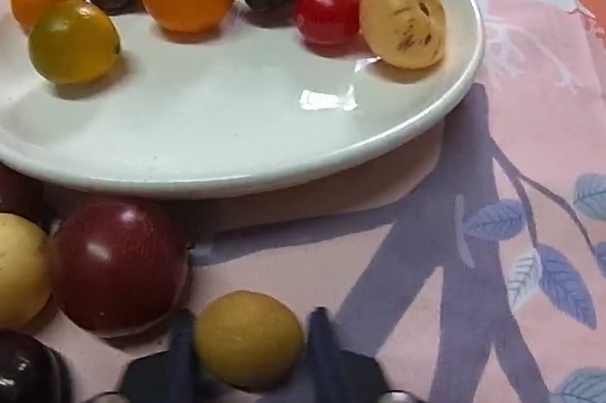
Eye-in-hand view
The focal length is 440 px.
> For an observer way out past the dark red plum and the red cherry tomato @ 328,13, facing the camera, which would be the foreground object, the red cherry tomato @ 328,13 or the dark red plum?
The red cherry tomato.
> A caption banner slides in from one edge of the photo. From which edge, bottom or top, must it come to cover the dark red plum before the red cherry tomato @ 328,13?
Bottom.
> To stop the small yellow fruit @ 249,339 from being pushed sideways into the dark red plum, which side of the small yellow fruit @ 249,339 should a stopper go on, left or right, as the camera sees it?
Left.
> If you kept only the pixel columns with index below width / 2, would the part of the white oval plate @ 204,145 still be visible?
Yes.
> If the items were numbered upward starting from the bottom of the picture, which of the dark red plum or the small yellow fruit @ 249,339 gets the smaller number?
The small yellow fruit.
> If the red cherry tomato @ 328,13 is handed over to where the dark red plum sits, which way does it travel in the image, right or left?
Left.
